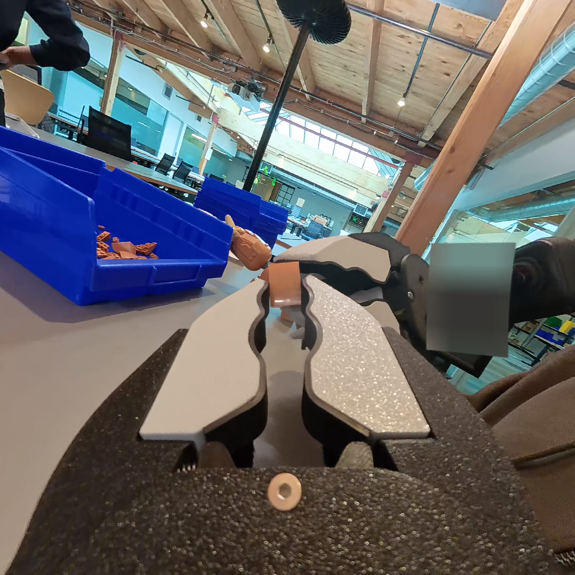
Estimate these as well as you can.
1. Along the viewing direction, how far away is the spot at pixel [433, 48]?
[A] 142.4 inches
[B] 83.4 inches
[A]
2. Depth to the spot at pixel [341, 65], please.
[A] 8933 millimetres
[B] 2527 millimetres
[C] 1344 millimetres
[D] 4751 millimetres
[D]
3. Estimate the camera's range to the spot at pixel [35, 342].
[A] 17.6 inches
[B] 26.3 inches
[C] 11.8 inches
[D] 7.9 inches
[D]
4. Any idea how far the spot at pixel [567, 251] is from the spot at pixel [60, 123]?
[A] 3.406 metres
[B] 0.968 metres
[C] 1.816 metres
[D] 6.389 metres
[D]
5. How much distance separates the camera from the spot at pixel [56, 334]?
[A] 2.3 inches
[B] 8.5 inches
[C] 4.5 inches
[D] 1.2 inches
[B]
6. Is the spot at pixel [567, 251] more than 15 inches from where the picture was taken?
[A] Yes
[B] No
[B]
